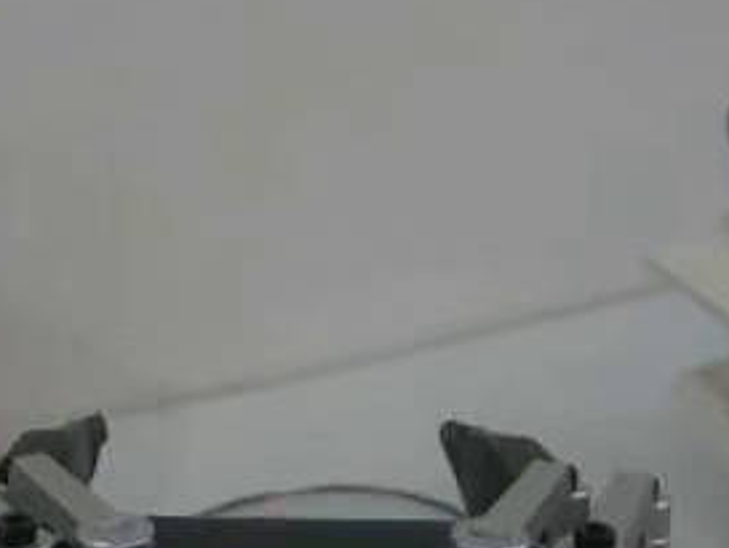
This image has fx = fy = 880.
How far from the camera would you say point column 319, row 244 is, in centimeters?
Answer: 64.7cm
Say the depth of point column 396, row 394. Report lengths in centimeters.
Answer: 63.4cm
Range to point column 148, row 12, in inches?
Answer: 22.3in
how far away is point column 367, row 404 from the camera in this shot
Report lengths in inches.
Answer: 24.8in
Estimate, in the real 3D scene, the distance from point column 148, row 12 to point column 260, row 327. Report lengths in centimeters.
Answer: 24.6cm
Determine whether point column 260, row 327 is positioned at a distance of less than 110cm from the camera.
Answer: yes
